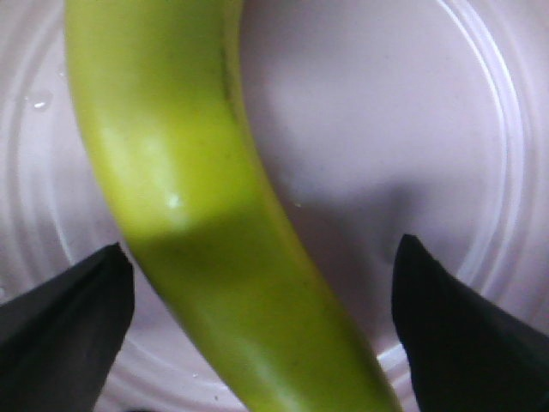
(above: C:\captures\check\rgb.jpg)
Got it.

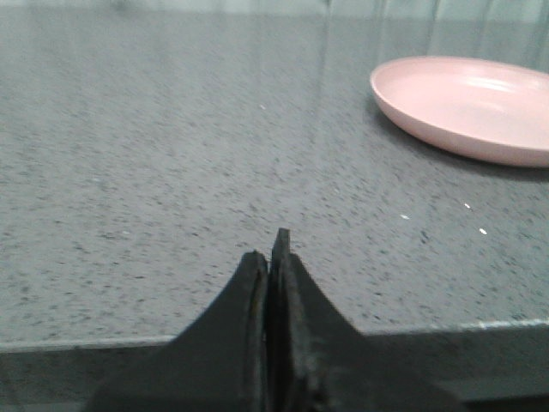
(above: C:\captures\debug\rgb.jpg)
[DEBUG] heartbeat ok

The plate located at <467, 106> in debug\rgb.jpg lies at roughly forty centimetres from the camera.
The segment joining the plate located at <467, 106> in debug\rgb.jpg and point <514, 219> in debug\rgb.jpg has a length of seventeen centimetres.
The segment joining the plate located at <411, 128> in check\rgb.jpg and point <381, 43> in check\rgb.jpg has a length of three centimetres.
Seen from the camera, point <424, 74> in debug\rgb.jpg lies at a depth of forty-three centimetres.
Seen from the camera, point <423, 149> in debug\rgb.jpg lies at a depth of thirty-three centimetres.
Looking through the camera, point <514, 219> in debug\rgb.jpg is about twenty-five centimetres away.
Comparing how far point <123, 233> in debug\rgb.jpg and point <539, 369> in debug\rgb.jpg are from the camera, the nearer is point <539, 369> in debug\rgb.jpg.
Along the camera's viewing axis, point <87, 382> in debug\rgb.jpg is seventeen centimetres out.
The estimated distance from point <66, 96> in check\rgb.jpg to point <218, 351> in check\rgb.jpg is eight centimetres.
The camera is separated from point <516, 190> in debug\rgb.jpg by twenty-eight centimetres.
